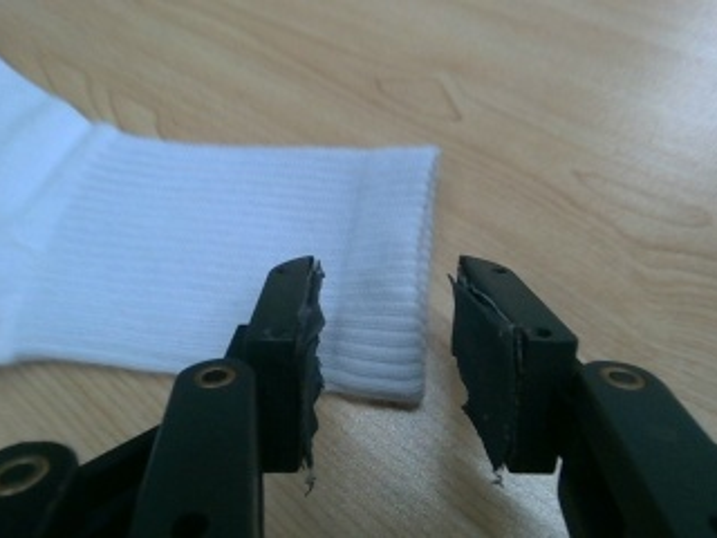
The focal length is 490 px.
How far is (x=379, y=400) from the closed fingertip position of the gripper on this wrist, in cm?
2.4

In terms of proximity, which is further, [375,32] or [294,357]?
[375,32]

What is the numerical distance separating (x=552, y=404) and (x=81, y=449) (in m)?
0.104

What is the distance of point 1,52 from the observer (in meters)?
0.179

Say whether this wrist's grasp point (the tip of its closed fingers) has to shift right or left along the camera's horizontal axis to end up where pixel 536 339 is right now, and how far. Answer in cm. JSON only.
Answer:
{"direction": "right", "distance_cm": 2.0}

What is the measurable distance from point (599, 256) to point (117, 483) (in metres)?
0.120

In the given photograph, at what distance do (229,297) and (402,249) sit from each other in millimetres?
45

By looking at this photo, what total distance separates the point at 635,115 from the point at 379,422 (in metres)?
0.121

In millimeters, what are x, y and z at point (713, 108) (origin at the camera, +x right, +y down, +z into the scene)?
(109, -49, 151)

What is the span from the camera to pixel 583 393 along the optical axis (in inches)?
2.63

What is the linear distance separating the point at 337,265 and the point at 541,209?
59 millimetres

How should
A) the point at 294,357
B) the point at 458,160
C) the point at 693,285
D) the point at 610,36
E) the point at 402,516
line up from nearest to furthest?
the point at 294,357 < the point at 402,516 < the point at 693,285 < the point at 458,160 < the point at 610,36

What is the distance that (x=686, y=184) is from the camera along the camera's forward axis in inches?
5.46

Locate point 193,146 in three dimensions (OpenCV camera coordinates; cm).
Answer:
(-5.1, -3.8, 14.8)

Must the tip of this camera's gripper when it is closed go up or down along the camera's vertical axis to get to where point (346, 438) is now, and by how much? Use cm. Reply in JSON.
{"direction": "down", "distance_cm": 3.2}

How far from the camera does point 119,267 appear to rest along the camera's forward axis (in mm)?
128

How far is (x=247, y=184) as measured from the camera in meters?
0.139

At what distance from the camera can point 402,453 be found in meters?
0.109

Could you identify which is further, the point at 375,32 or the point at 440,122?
the point at 375,32

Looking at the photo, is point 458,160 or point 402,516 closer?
point 402,516

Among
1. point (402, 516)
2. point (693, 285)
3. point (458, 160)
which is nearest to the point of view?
point (402, 516)

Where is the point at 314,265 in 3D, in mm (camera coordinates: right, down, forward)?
(-9, -1, 94)

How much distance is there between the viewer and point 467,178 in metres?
0.143

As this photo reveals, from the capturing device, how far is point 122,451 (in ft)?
0.207

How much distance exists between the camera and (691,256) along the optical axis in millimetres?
128

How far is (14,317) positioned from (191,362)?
0.048m

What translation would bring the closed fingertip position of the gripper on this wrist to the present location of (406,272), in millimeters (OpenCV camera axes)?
(6, -6, 8)
